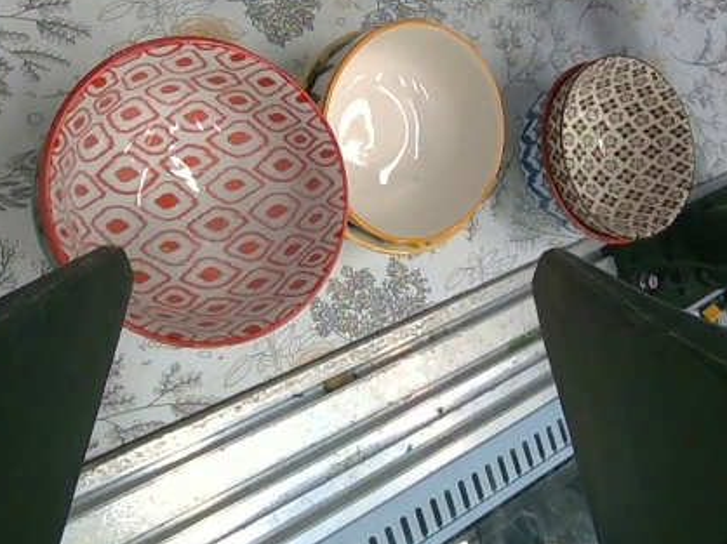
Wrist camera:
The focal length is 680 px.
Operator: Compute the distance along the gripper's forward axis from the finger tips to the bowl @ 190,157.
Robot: That'd be 4.7 inches.
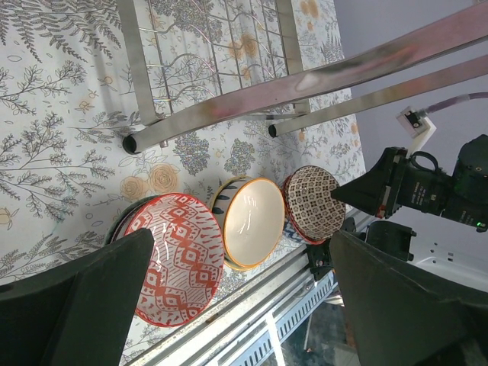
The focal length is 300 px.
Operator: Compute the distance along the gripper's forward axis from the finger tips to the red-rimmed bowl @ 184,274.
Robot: That'd be 1.9 inches.
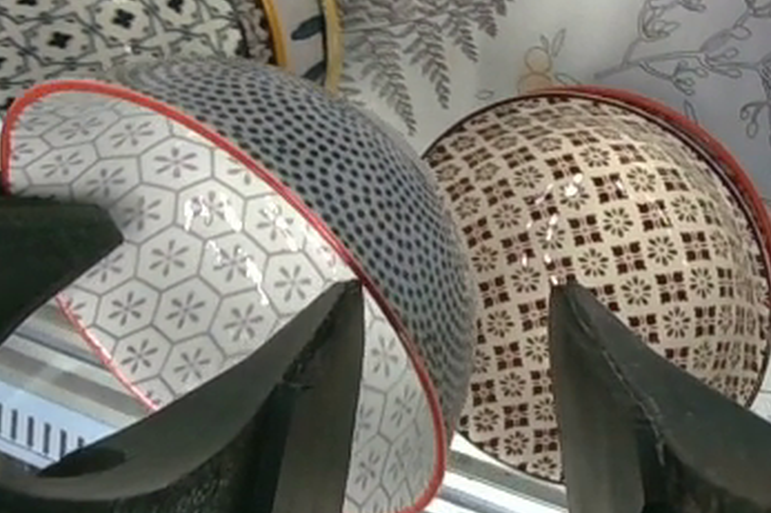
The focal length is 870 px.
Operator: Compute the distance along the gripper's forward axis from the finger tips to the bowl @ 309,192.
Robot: That'd be 0.4 inches.
